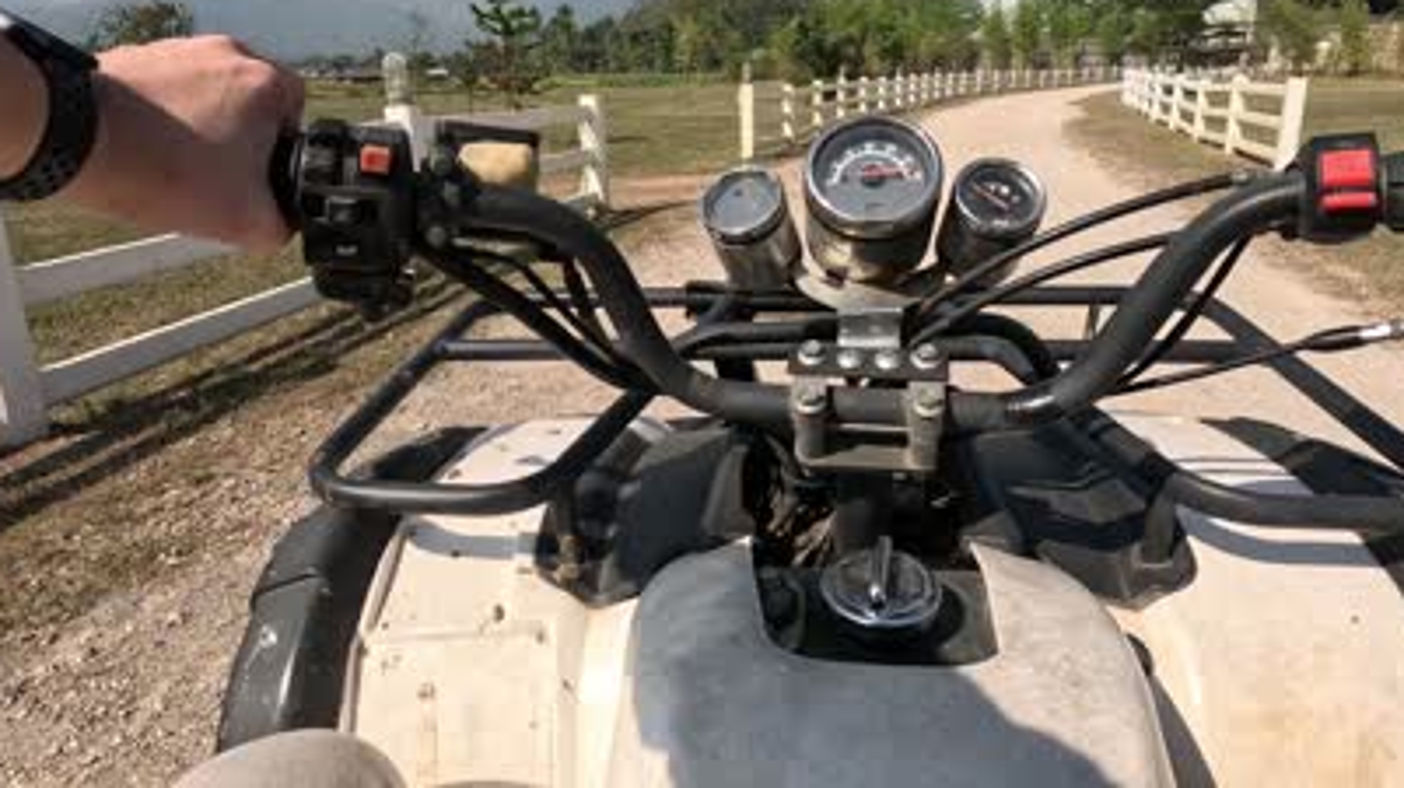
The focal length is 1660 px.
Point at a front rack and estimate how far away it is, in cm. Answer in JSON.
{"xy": [782, 348], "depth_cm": 102.4}
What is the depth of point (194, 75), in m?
0.737
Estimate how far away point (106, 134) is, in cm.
71.9
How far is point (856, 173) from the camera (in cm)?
105.4
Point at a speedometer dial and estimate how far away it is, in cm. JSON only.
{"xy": [873, 197], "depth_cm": 102.5}
